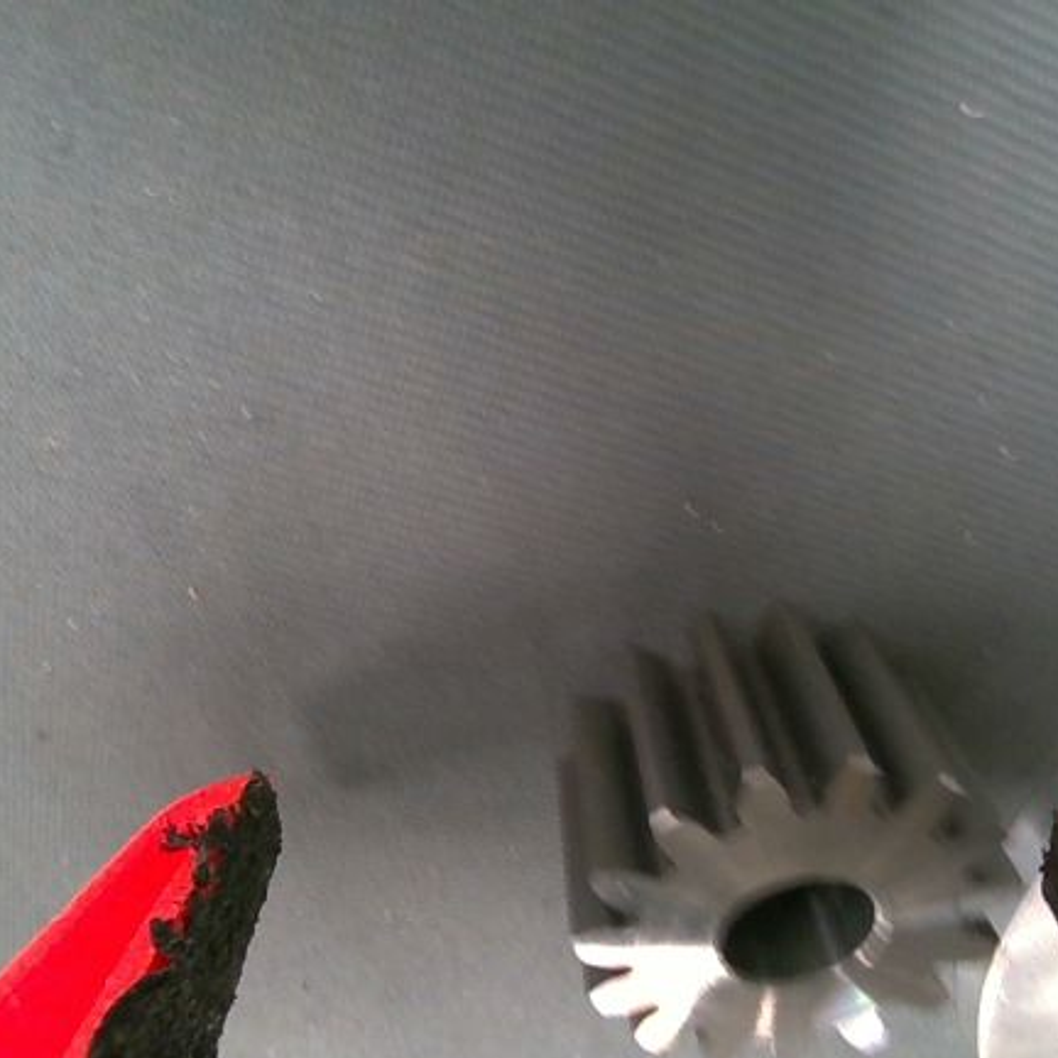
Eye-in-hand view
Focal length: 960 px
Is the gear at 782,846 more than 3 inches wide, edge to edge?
no
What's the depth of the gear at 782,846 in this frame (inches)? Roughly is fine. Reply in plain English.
The distance from the camera to the gear at 782,846 is 3 inches.
